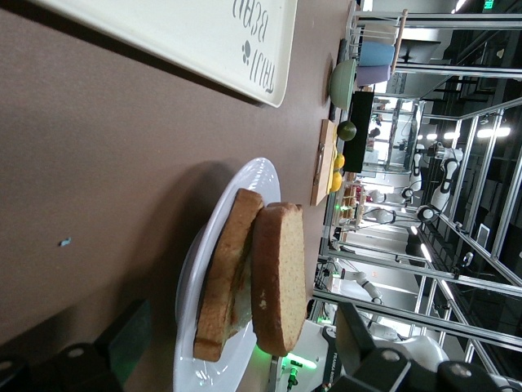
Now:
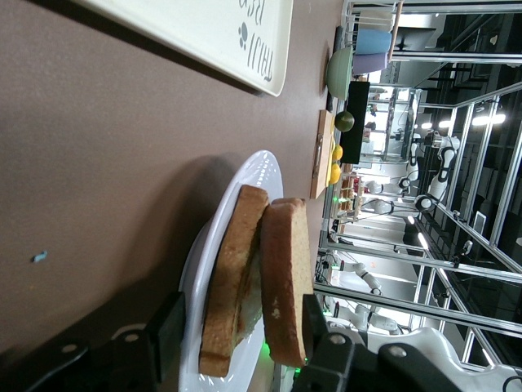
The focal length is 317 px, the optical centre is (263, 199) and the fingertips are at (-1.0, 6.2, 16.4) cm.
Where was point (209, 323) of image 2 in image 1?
[204, 312]
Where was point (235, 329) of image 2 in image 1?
[228, 320]
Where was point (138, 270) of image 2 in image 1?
[144, 260]
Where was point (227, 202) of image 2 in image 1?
[223, 203]
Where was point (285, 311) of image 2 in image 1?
[271, 303]
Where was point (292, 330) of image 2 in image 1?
[277, 320]
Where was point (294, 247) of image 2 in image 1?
[283, 246]
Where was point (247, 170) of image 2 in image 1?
[244, 175]
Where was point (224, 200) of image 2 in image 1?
[221, 201]
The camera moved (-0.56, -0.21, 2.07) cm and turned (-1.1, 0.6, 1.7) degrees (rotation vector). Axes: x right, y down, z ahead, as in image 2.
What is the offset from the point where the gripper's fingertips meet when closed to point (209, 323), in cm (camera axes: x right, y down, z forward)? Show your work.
Match in image 1: (204, 312)
Lens distortion: small
Without the rotation = (204, 312) rotated by (1.1, -0.6, -1.7) degrees = (204, 307)
Disparity in y = 307 - 323 = -16 px
Pixels from centre = 307 - 199 = 108 px
Depth = (focal length * move down - pixels from centre * move ahead) / disparity = (317 * (-0.21) - 108 * 2.07) / (-16) = (-66.57 - 223.56) / (-16) = -290.13 / (-16) = 18.1 cm
Right of the camera = (x - centre x) * depth / focal length = (209 - 263) * 18.1 / 317 = -3.1 cm
Down from the camera = (y - centre y) * depth / focal length = (323 - 199) * 18.1 / 317 = 7.1 cm
From the fingertips = (right, down, depth) - fingertips = (-3.1, 7.1, 18.1) - (-1.0, 6.2, 16.4) = (-2.1, 0.9, 1.7) cm
Would the fingertips close on that exact spot? no
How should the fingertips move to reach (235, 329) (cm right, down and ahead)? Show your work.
Match in image 1: (228, 320)
Lens distortion: small
Without the rotation = (228, 320) rotated by (1.1, -0.6, -1.7) degrees = (228, 314)
Disparity in y = 314 - 329 = -15 px
Pixels from centre = 314 - 199 = 115 px
Depth = (focal length * move down - pixels from centre * move ahead) / disparity = (317 * (-0.21) - 115 * 2.07) / (-15) = (-66.57 - 238.05) / (-15) = -304.62 / (-15) = 20.3 cm
Right of the camera = (x - centre x) * depth / focal length = (235 - 263) * 20.3 / 317 = -1.8 cm
Down from the camera = (y - centre y) * depth / focal length = (329 - 199) * 20.3 / 317 = 8.3 cm
From the fingertips = (right, down, depth) - fingertips = (-1.8, 8.3, 20.3) - (-1.0, 6.2, 16.4) = (-0.8, 2.1, 3.9) cm
Would the fingertips close on that exact spot? no
